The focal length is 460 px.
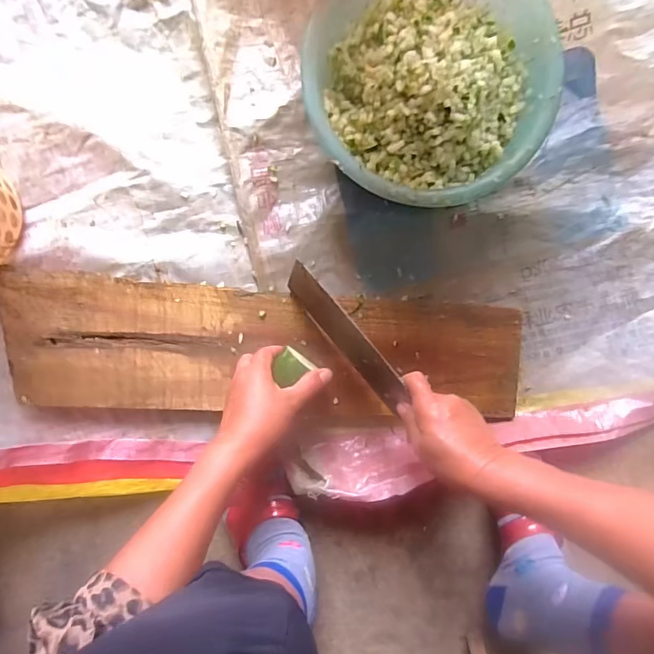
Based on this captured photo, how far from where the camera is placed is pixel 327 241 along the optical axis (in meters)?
0.576

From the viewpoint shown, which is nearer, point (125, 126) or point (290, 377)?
point (290, 377)

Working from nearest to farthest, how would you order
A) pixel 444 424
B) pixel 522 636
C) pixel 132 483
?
pixel 444 424
pixel 522 636
pixel 132 483

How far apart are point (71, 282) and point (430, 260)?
43.3 centimetres

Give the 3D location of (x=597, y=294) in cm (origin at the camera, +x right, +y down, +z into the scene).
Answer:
(33.7, -3.7, 57.9)

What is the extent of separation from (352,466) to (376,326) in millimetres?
174

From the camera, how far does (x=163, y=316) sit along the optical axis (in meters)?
0.552

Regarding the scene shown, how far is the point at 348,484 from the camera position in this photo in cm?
52.5

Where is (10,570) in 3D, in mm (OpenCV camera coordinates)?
(-407, 315, 562)

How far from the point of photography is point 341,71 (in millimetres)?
525

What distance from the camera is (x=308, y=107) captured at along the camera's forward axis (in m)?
0.492

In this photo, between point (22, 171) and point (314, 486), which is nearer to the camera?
point (314, 486)

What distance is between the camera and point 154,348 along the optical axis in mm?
551

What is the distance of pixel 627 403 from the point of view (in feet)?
1.861

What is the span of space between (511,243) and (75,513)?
63.1cm

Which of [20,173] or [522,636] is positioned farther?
[20,173]

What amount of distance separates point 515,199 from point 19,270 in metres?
0.602

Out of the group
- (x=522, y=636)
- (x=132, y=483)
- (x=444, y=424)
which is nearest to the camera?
(x=444, y=424)

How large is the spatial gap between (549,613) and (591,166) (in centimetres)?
51.6

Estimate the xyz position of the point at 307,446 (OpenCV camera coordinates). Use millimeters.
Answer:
(-25, 153, 564)

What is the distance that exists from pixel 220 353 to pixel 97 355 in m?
0.148

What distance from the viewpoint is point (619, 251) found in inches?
22.45

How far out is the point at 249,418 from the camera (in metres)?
0.429
